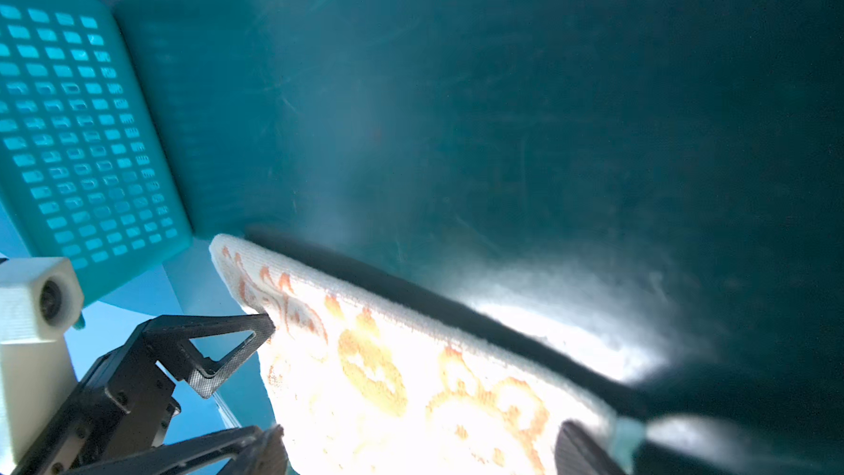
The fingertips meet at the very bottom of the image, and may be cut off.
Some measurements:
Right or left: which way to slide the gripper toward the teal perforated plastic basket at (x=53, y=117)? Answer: left
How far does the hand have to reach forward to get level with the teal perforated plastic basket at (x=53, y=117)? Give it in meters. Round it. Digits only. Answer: 0.18
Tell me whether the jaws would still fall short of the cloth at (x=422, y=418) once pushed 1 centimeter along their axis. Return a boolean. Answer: True
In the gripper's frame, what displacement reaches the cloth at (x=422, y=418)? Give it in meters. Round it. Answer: 0.01 right, 0.03 down, 0.03 forward
